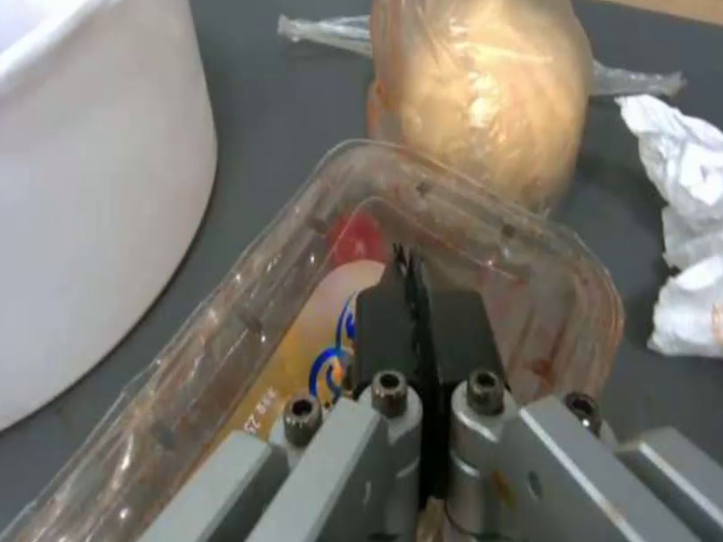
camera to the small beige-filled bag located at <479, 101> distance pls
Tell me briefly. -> 6.2 inches, roughly.
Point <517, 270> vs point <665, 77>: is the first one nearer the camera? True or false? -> true
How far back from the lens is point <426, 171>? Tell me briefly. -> About 6.9 inches from the camera.
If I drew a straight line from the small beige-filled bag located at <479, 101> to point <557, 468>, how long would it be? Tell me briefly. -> About 4.5 inches, straight-line.
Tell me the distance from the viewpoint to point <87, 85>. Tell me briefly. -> About 5.2 inches from the camera.
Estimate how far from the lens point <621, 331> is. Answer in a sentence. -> It's about 5.8 inches away.
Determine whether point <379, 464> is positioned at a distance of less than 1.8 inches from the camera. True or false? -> false
